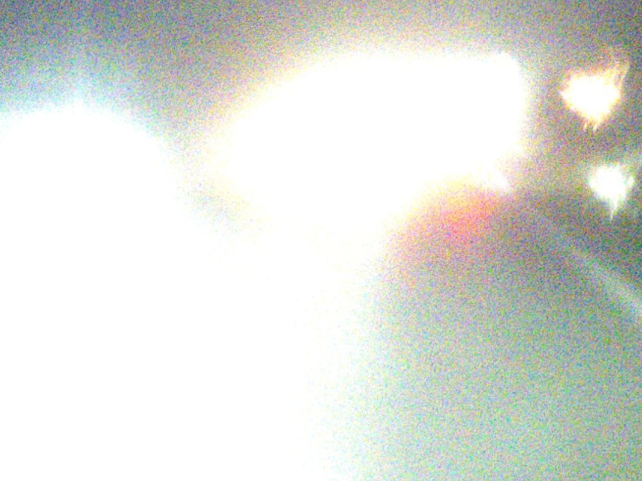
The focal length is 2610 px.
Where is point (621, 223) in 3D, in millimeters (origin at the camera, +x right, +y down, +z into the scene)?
(5050, -290, 43606)

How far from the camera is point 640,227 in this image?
142ft

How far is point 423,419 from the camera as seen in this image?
523 inches

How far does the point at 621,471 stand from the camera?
37.8 feet

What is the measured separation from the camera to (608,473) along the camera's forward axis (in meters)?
11.3

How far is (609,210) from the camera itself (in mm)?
43547

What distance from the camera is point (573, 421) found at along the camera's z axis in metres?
13.5

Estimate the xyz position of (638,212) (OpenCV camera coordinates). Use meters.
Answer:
(5.31, -0.46, 43.47)

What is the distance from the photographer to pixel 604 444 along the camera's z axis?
1225 cm

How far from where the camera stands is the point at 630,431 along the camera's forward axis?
1314 centimetres

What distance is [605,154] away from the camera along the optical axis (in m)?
43.6

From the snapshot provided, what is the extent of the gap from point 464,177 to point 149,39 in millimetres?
9180

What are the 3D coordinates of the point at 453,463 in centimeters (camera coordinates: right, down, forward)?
(59, 99, 1161)
